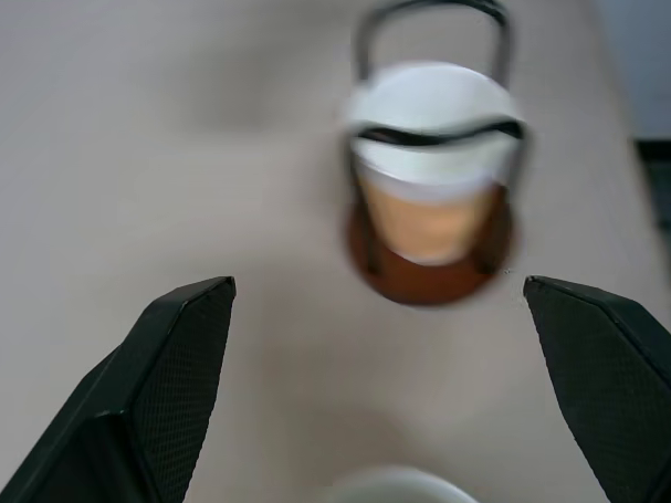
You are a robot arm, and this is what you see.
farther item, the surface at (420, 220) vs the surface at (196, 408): The surface at (420, 220)
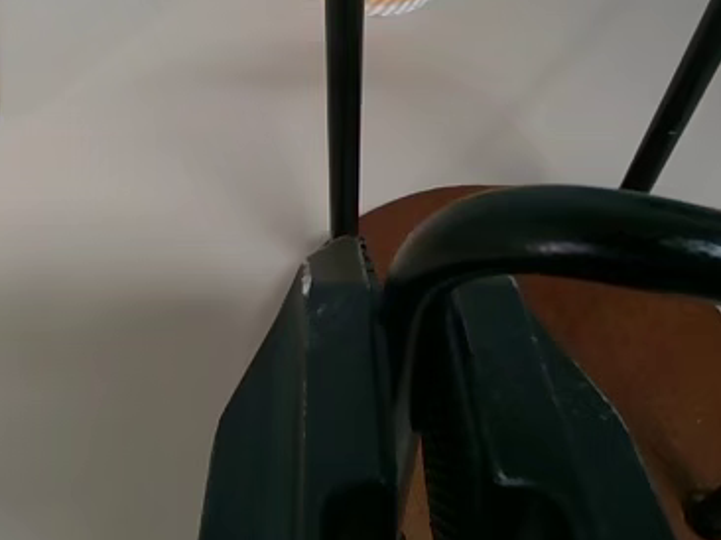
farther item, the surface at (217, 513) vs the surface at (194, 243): The surface at (194, 243)
